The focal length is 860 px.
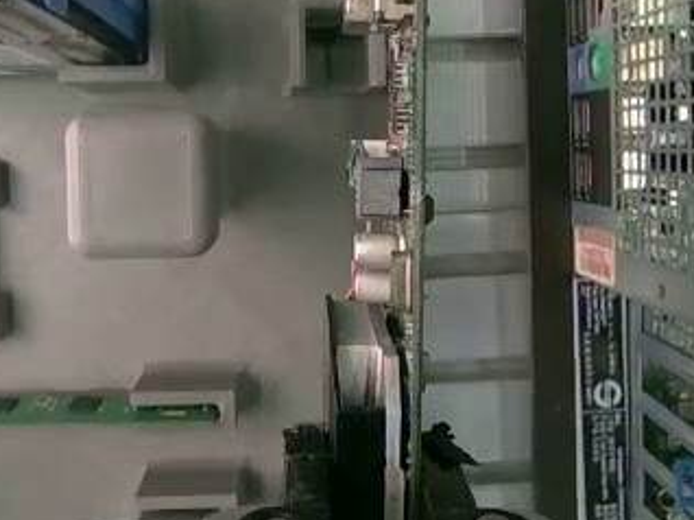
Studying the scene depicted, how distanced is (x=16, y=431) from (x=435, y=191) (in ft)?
0.58

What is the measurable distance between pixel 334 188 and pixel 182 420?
96mm

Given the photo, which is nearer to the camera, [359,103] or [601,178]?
[601,178]

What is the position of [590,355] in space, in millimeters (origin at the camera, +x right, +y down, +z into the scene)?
(87, 34, 311)

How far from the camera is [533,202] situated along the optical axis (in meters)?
0.30

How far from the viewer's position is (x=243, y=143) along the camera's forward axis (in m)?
0.31

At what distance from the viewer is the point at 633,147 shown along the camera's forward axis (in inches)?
9.75

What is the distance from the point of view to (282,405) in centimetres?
32.0

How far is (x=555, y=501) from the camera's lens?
32.1cm

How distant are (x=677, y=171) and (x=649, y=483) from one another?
0.452 ft

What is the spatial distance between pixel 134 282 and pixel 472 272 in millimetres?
124

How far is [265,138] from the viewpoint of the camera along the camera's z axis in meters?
0.31

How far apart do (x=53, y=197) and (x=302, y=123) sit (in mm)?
93

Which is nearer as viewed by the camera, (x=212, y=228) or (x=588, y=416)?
(x=212, y=228)

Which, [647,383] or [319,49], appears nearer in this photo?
[319,49]

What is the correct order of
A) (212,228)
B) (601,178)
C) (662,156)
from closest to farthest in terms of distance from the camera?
(212,228) < (662,156) < (601,178)

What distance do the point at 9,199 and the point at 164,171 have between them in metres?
0.16

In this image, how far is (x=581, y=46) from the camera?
0.28 m

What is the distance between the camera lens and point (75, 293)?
311mm

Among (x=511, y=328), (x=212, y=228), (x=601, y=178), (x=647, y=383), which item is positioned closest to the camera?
(x=212, y=228)

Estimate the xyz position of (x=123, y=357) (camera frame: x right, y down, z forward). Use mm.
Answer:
(-81, 35, 315)

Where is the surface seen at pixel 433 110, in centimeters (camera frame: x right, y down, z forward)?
(3.2, -5.5, 31.4)

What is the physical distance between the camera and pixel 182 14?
29.0cm
